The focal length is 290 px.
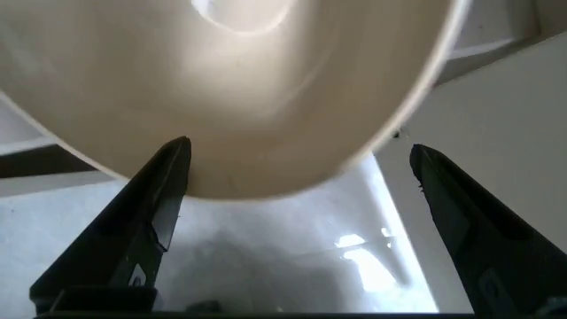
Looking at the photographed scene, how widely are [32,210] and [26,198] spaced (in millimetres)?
26

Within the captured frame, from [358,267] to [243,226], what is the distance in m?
0.241

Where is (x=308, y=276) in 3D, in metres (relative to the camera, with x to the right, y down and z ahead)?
(0.052, 0.233, 0.568)

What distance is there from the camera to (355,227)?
569 millimetres

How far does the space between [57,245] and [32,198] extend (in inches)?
3.90

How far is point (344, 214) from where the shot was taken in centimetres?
56.8

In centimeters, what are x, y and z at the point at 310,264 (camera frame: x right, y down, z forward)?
(5.6, 21.0, 56.8)

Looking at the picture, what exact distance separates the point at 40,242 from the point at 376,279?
2.132ft

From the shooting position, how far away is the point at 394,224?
1.873 feet

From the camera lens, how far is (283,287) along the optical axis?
567 mm

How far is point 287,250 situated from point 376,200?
0.201 metres

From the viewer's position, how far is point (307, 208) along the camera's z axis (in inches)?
22.31

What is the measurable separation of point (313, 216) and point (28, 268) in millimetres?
550

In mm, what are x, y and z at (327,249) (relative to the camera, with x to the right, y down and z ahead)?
(89, 180, 568)

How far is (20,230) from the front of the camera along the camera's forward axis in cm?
53.9

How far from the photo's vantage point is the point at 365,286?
56.8cm

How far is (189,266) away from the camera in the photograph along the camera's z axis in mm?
559

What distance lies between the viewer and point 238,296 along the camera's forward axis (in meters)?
0.566
